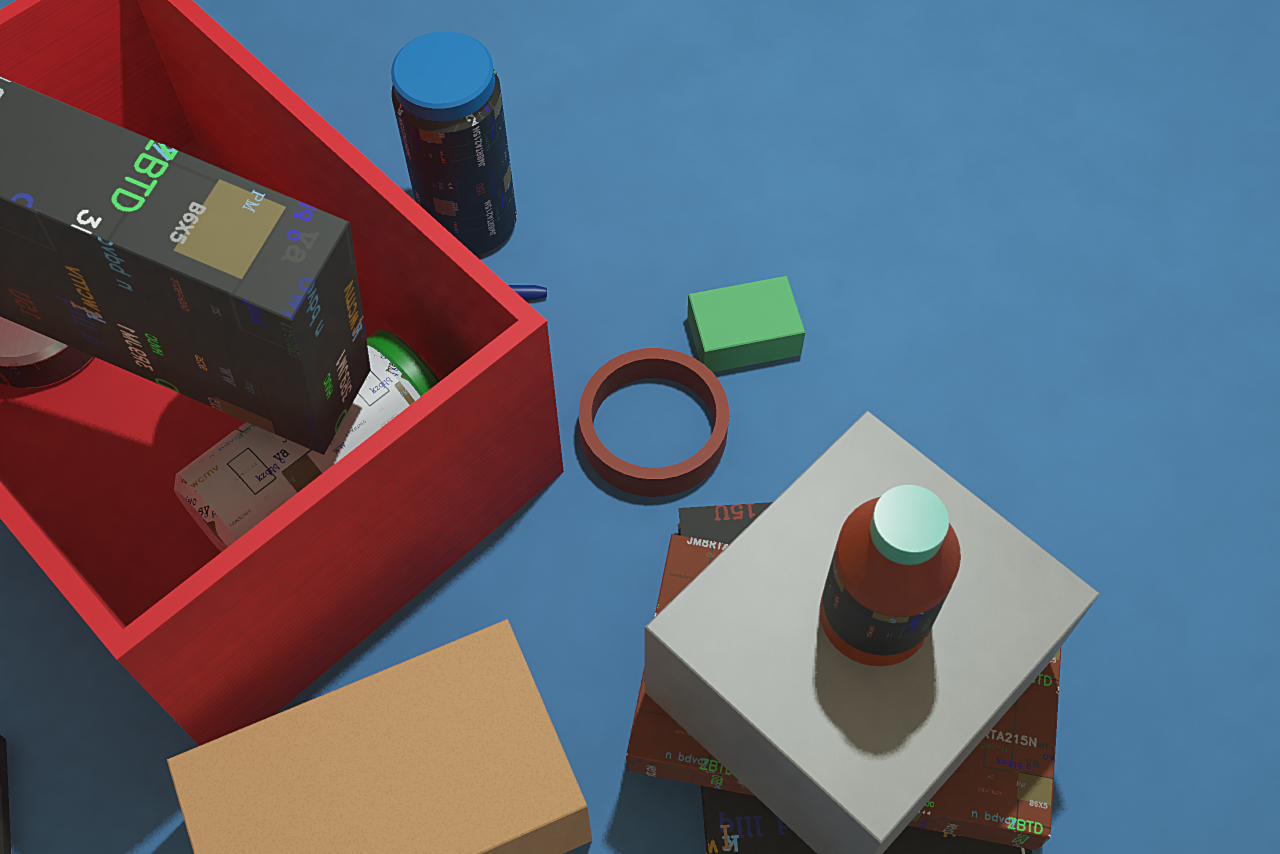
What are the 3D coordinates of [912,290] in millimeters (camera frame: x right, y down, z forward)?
(179, -90, 942)

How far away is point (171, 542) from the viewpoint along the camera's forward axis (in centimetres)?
85.4

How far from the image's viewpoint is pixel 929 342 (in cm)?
92.3

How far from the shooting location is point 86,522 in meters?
0.86

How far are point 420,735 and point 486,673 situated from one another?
0.04 meters

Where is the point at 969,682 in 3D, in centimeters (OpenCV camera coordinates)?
(15.1, 11.7, 65.8)

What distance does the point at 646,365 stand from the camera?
0.90 metres

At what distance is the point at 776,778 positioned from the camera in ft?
2.23

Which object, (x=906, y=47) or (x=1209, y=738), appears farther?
(x=906, y=47)

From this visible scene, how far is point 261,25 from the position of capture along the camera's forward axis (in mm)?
1057

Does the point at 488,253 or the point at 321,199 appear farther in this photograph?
the point at 488,253

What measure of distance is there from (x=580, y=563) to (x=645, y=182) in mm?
286

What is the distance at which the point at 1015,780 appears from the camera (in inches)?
28.90

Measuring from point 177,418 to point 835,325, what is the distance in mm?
420

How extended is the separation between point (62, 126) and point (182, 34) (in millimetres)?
240

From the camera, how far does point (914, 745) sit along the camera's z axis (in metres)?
0.64

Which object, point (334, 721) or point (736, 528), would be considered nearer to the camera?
point (334, 721)
